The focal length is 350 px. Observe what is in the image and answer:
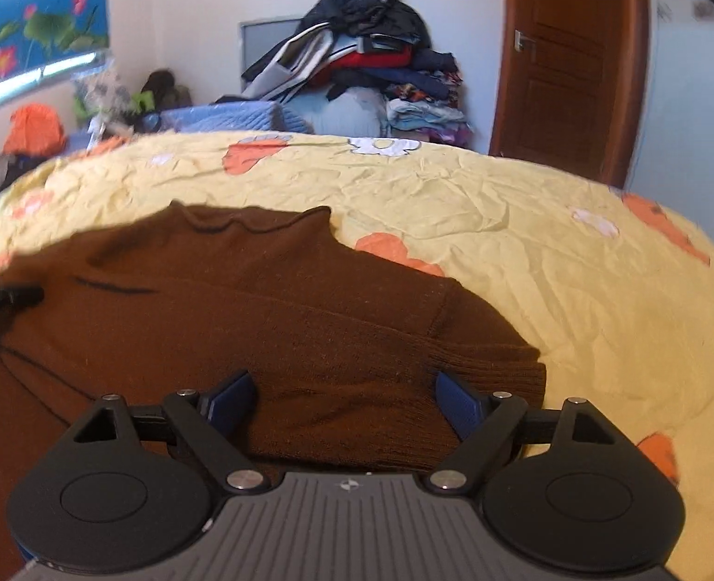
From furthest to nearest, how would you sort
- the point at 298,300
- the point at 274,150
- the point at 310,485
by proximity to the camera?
the point at 274,150, the point at 298,300, the point at 310,485

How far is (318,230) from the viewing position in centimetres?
25.4

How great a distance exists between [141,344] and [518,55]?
241.7 centimetres

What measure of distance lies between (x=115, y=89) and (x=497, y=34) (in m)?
2.588

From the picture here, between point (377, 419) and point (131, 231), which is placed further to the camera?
point (131, 231)

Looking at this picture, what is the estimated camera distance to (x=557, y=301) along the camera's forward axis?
202mm

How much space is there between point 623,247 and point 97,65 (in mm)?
2926

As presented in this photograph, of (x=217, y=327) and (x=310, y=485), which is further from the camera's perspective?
(x=217, y=327)

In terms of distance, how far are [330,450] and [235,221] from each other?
0.699 ft

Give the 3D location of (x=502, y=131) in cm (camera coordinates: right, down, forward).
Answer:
(96.7, -105.6, 197.4)

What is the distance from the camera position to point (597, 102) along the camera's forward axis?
1646 millimetres

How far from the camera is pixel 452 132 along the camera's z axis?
70.24 inches

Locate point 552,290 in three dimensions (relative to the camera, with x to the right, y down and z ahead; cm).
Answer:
(13.5, -0.1, 21.1)

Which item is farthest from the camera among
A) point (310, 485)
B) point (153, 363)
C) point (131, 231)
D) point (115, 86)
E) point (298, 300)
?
point (115, 86)

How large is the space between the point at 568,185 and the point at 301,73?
1527 millimetres

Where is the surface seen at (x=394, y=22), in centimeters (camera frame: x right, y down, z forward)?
(20.2, -139.0, 138.5)

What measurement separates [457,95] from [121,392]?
2.143m

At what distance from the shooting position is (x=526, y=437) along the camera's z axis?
0.265ft

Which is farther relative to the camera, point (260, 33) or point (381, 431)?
point (260, 33)

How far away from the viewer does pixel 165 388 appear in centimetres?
13.0

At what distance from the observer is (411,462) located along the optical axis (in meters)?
0.110

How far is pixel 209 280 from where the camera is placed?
207mm

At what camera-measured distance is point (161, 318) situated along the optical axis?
0.178m
